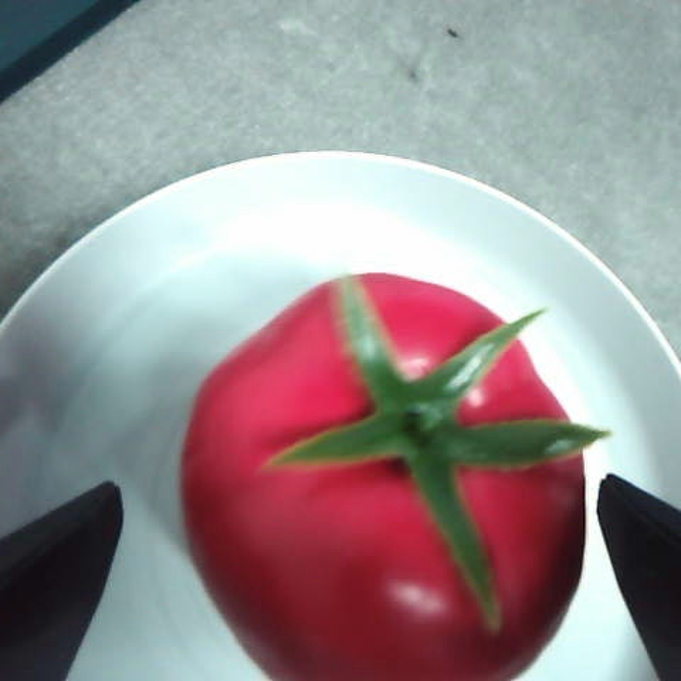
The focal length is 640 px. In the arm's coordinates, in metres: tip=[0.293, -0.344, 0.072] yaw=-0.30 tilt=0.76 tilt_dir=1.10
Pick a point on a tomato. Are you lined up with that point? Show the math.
Tomato: at (382, 484)
Where the gripper would land if lowered vertically: (367, 496)
Offset right in the image ≈ -0.002 m
Offset up in the image ≈ -0.003 m
Image right, in the arm's axes = (cos(yaw), sin(yaw)) = (cos(-0.30), sin(-0.30)) = (0.955, -0.296)
Image up, in the arm's axes = (-sin(yaw), cos(yaw)) = (0.296, 0.955)
Move = offset right × image right + offset up × image up = -0.002 × (0.955, -0.296) + (-0.003) × (0.296, 0.955) = (-0.003, -0.002) m
Goal = tip + move = (0.293, -0.344) + (-0.003, -0.002) = (0.290, -0.346) m
Distance to move = √((-0.003)² + (-0.002)²) = 0.004 m
Lined up (within 0.02 m)? 0.004 < 0.02, so yes
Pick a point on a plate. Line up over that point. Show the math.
Plate: at (111, 325)
Where the gripper would land if lowered vertically: (367, 496)
Offset right in the image ≈ -0.059 m
Offset up in the image ≈ 0.047 m
Image right, in the arm's axes = (cos(yaw), sin(yaw)) = (cos(-0.30), sin(-0.30)) = (0.955, -0.296)
Image up, in the arm's axes = (-sin(yaw), cos(yaw)) = (0.296, 0.955)
Move = offset right × image right + offset up × image up = -0.059 × (0.955, -0.296) + 0.047 × (0.296, 0.955) = (-0.042, 0.062) m
Goal = tip + move = (0.293, -0.344) + (-0.042, 0.062) = (0.251, -0.282) m
Distance to move = √((-0.042)² + 0.062²) = 0.075 m
Lined up before the move (within 0.02 m)? 0.075 ≥ 0.02, so no
